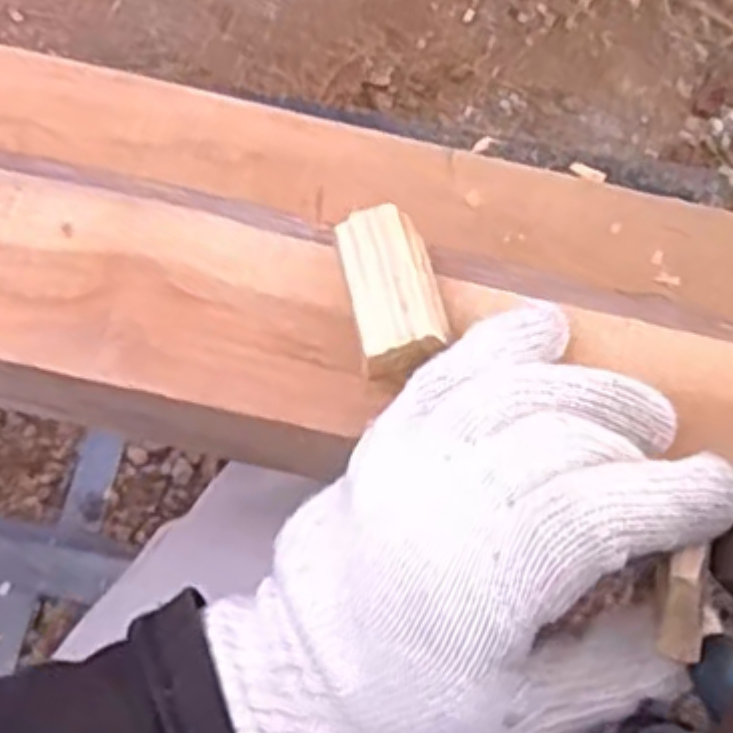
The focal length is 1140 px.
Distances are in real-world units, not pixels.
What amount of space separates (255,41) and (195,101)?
16.3 centimetres

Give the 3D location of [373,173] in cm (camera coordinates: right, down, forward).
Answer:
(0.9, -22.8, 133.0)

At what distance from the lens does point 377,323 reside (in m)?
0.369

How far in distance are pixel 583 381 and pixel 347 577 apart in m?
0.091

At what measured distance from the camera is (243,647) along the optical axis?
1.132 ft

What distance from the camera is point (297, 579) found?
1.096 feet

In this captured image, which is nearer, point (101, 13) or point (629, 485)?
point (629, 485)

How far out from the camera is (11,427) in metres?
1.328

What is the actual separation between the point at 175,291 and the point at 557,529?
165 mm

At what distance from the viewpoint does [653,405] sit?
34.6 centimetres

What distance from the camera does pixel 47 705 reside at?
326 millimetres

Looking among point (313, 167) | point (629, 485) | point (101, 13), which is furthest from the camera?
point (101, 13)

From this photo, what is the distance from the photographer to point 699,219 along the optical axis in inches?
49.42

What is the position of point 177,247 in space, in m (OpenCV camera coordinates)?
(-0.066, -0.042, 0.398)

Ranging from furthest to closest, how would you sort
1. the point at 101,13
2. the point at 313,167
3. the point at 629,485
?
1. the point at 101,13
2. the point at 313,167
3. the point at 629,485

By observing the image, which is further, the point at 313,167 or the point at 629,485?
the point at 313,167

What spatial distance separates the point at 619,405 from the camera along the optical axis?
0.342 metres

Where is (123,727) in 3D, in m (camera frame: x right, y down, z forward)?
(-0.068, 0.100, 0.326)

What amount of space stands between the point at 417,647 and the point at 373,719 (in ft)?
0.091

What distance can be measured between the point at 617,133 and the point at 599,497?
1.193 meters

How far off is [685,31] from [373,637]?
4.317ft

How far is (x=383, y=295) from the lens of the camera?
369 millimetres
